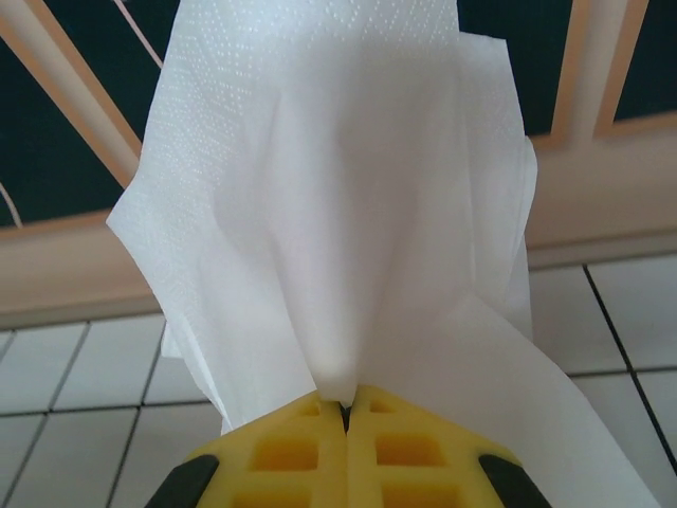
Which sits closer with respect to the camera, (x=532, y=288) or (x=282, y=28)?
(x=282, y=28)

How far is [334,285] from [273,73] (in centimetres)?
6.0

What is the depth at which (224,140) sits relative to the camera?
0.414 feet

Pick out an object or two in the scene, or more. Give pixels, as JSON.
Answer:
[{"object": "thin white paper napkin", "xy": [339, 201]}]

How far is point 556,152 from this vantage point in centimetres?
32.1

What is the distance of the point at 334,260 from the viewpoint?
101mm

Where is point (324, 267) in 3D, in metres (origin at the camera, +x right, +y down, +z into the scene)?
(-0.003, 0.002, 0.101)

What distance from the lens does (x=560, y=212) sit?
365 millimetres

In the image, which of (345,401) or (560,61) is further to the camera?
(560,61)

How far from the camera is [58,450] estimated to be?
36.4cm

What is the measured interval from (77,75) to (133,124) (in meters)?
0.045

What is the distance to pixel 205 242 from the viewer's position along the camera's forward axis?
0.464 ft

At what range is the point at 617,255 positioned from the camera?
36.7 centimetres

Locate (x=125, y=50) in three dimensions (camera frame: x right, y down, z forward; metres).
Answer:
(-0.139, -0.136, 0.271)

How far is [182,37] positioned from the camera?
119mm

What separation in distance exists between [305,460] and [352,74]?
3.69 inches

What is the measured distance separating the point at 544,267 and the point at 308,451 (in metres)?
0.364

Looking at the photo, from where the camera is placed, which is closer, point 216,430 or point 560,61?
point 560,61
